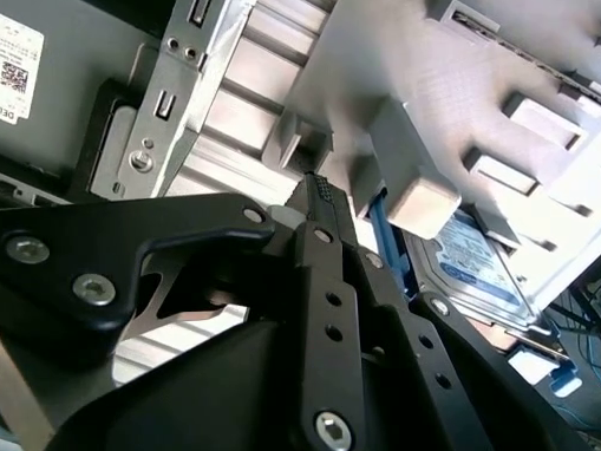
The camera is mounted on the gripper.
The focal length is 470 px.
### does the point at <17, 145> sit closer to the lens than the point at <267, 217> does
Options: No | Yes
No

### Which is at a greater distance from the camera, the point at <541, 99> or the point at <110, 148>?
Options: the point at <541, 99> | the point at <110, 148>
the point at <541, 99>

### Need depth of the point at <50, 397> from the camera.
Options: 3 centimeters | 7 centimeters | 4 centimeters | 10 centimeters
7 centimeters

### How far off is the point at <132, 269> from whoever took this picture?
Options: 8 centimeters | 1 centimeter | 4 centimeters | 2 centimeters
8 centimeters

### Find the distance between the point at <327, 311> and the camera.
Options: 4 centimeters | 9 centimeters
9 centimeters

